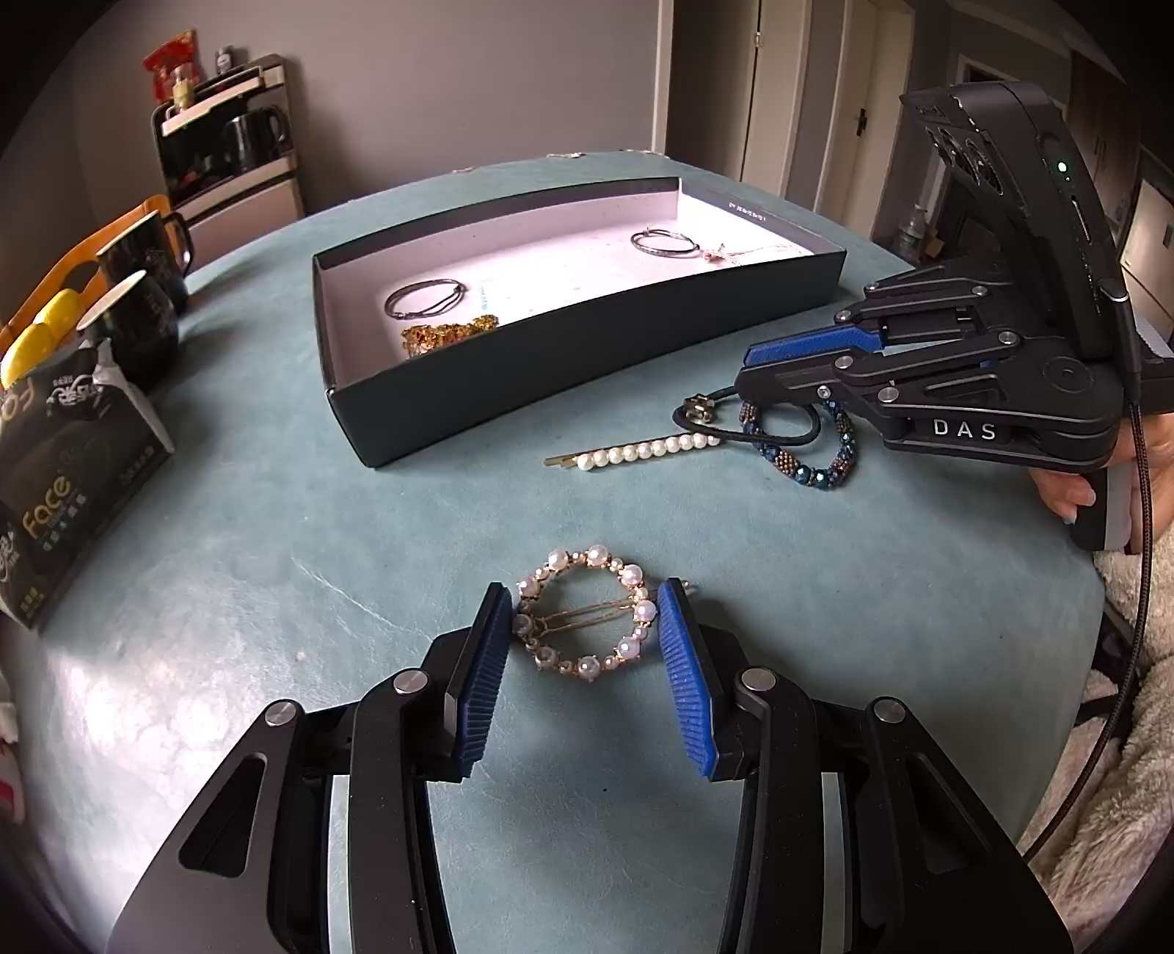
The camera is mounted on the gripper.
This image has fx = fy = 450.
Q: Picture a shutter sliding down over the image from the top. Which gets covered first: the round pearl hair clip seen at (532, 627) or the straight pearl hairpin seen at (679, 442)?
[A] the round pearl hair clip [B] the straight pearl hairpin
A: B
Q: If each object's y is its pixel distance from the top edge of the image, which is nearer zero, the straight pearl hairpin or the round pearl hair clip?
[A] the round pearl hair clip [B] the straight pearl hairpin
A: B
